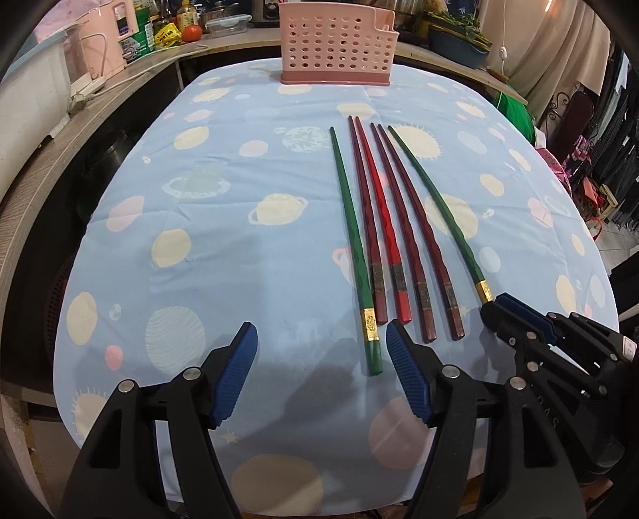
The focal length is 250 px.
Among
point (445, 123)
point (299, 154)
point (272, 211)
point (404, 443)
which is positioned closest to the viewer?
point (404, 443)

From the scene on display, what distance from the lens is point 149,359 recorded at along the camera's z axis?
12.2 centimetres

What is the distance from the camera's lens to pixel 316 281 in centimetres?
15.7

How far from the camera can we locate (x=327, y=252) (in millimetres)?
168

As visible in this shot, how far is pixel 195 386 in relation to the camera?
0.065 m

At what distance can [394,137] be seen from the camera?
9.60 inches

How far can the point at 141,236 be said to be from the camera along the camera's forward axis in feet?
0.549

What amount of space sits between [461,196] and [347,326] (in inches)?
6.65

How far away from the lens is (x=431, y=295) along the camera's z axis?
0.155 m

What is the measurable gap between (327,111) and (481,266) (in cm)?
24.7

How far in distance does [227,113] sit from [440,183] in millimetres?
272

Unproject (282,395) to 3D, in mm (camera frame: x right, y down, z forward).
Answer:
(-21, 77, 122)

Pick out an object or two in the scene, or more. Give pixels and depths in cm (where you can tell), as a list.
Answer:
- pink perforated utensil holder (338, 43)
- wooden counter (48, 159)
- blue tablecloth (224, 223): 17.7 cm

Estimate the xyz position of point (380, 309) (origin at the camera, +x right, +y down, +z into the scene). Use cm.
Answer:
(3.7, 3.1, 14.7)

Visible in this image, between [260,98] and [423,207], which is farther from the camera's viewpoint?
[260,98]

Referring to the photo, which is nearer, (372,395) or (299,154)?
(372,395)

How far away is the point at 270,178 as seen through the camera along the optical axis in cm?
20.1

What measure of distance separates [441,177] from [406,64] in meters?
0.550
